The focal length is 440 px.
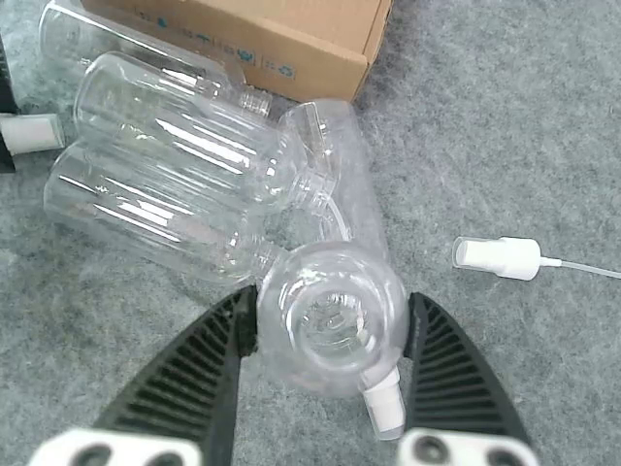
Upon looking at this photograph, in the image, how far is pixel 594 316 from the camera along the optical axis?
25.5 centimetres

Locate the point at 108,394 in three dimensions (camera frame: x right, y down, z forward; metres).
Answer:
(-0.099, 0.076, 0.207)

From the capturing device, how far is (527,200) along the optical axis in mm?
268

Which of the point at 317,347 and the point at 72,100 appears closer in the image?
the point at 317,347

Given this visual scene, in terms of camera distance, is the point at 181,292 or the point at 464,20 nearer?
the point at 181,292

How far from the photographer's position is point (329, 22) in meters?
0.228

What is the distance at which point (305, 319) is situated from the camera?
13.2 cm

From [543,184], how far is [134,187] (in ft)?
0.790

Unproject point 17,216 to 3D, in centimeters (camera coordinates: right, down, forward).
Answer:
(-15.2, -0.9, 22.1)

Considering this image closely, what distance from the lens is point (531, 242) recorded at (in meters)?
0.241

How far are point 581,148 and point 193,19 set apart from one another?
24.7cm

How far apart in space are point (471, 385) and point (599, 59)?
311mm

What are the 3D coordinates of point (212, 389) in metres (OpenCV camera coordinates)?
(-0.023, 0.033, 0.092)

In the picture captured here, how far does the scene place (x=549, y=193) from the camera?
272mm

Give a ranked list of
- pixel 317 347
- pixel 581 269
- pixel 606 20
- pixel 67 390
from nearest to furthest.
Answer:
pixel 317 347, pixel 67 390, pixel 581 269, pixel 606 20

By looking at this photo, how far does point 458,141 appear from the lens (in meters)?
0.272

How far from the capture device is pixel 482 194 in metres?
0.264

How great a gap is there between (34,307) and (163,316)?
60mm

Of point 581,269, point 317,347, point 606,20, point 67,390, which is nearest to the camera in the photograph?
point 317,347

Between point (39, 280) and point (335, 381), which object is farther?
point (39, 280)

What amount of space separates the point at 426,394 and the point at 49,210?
212 millimetres

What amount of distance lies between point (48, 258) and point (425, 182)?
0.207 meters

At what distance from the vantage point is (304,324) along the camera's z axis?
131 millimetres
